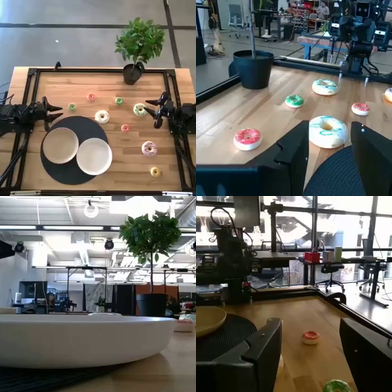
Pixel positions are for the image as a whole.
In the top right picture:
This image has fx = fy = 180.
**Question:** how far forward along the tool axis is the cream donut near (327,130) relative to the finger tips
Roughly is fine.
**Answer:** Ignoring sideways offset, the cream donut near (327,130) is ahead of the fingertips along the tool axis by 20 cm.

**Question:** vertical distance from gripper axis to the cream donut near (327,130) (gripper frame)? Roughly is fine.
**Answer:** In the wrist view, the vertical jog that puts the tool tip in line with the cream donut near (327,130) is 12 cm down.

